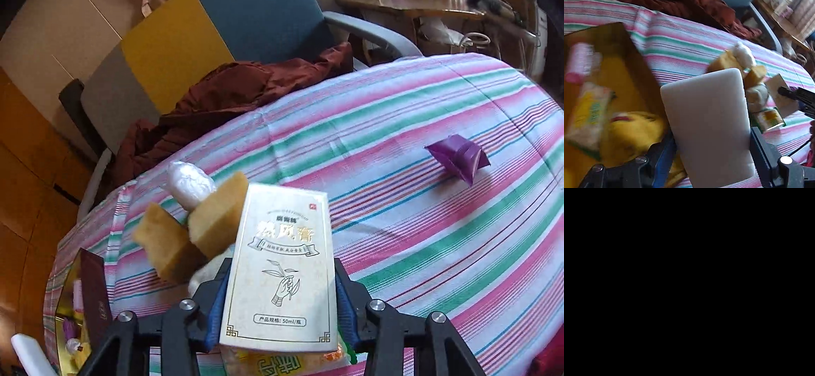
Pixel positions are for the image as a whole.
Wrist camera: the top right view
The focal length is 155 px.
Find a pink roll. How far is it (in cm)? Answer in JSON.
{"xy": [581, 63], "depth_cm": 17.9}
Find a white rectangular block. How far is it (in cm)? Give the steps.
Location: (709, 127)
Edge pixels: (675, 139), (749, 122)
Size in the image = √((749 - 675)² + (139 - 122)²) = 76 px
Real size ≈ 5.4 cm
Distance from the camera = focal length × real size / size in the image = 155 × 5.4 / 76 = 11.0 cm
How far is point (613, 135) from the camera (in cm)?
14.0
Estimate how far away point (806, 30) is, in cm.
139.1
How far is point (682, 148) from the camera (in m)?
0.105
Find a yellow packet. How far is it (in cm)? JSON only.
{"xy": [590, 114], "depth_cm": 16.1}
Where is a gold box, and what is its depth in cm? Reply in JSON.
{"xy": [626, 46], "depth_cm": 24.5}
